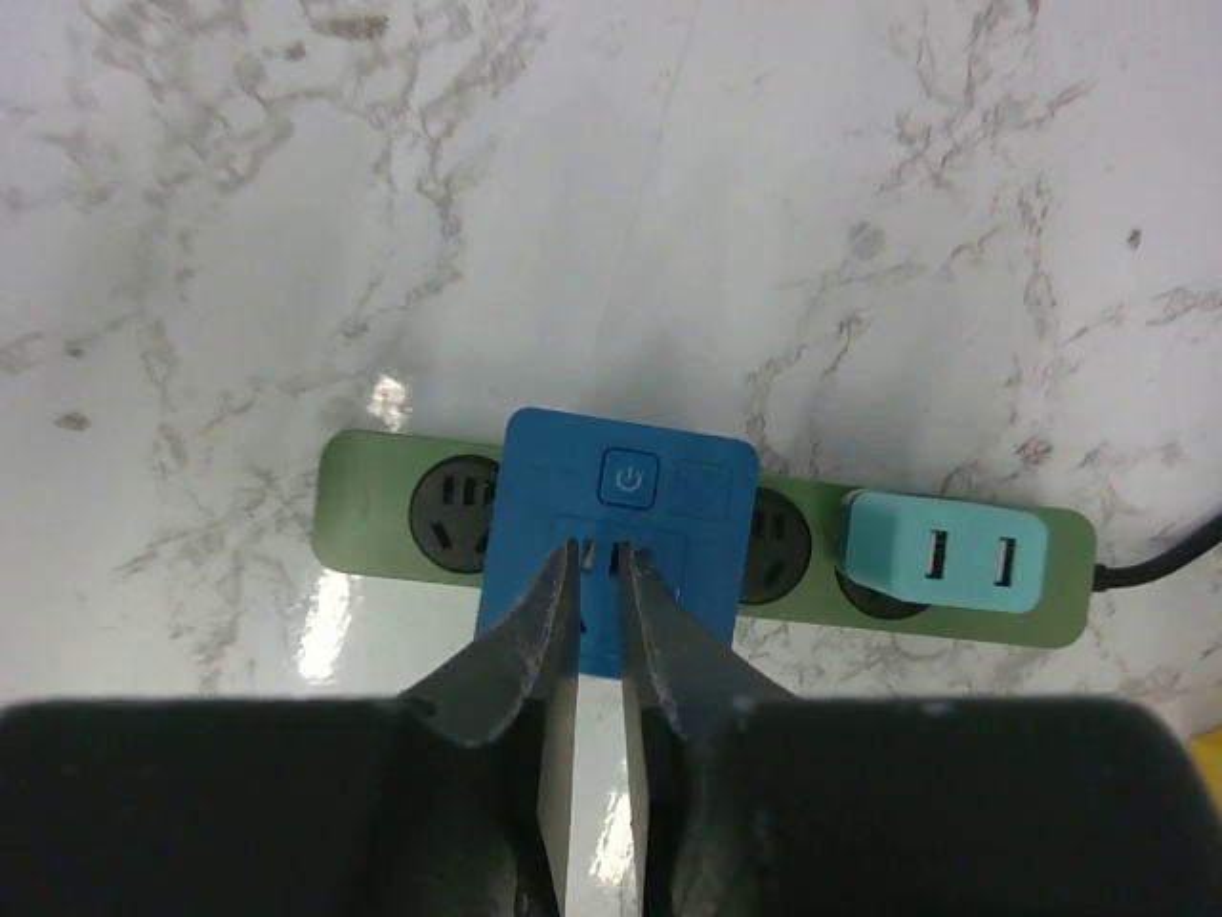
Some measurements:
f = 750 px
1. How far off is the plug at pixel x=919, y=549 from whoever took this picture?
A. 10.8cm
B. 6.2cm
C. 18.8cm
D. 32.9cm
C
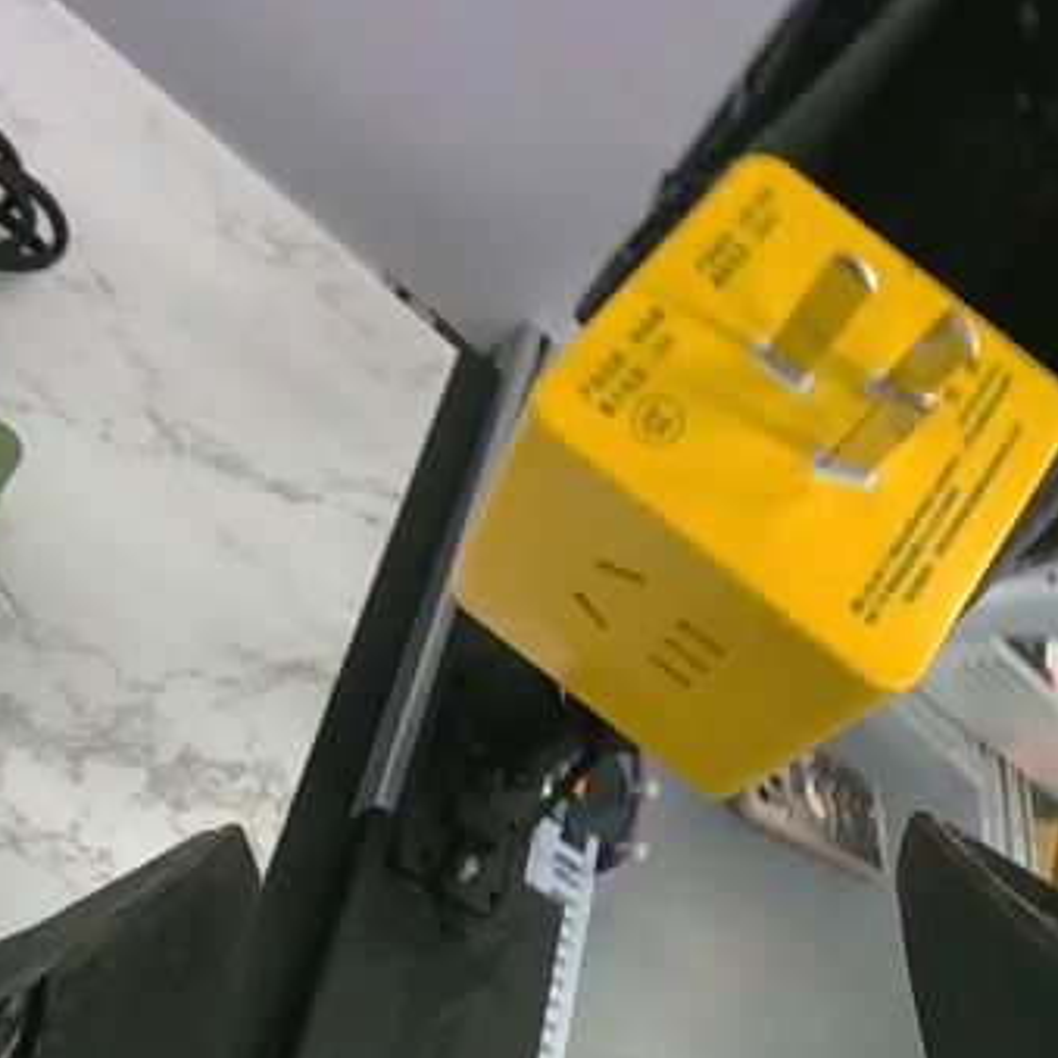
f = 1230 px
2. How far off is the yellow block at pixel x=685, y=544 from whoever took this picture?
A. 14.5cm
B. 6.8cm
A
